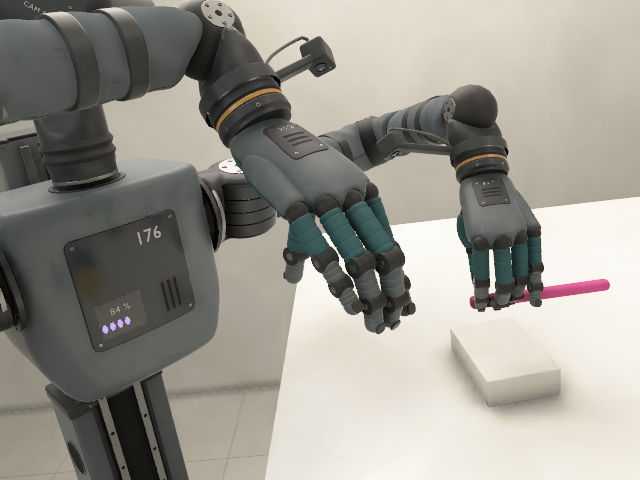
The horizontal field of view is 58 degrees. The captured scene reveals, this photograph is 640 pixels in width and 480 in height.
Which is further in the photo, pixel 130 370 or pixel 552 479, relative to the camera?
pixel 130 370

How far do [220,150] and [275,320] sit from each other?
0.668 meters

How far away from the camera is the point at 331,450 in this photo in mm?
630

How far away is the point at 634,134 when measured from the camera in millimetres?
1909

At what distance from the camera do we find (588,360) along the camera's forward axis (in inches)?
28.34

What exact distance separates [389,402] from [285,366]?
17.0cm

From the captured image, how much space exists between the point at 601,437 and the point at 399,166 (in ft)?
4.758

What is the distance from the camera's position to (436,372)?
2.426 feet

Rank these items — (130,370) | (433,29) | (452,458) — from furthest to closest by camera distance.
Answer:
(433,29) > (130,370) > (452,458)

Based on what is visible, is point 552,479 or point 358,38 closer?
point 552,479

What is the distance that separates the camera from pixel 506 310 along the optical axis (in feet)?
2.833

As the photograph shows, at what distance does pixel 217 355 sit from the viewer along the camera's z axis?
7.392 feet

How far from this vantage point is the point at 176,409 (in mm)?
2226

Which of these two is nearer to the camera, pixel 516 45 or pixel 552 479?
pixel 552 479

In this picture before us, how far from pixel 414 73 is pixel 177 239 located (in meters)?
1.407

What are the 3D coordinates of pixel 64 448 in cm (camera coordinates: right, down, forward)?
(-92.1, 75.2, 209.3)

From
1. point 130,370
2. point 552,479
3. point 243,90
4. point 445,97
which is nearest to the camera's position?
point 243,90

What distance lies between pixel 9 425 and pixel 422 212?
1795 millimetres

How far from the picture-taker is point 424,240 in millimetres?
1174

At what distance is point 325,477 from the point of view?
593 millimetres

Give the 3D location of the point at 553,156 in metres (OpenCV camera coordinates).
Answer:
(0.781, -0.279, 1.943)

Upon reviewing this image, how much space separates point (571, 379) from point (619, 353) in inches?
3.42

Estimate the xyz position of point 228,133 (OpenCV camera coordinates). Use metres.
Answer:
(-0.067, -0.078, 0.427)
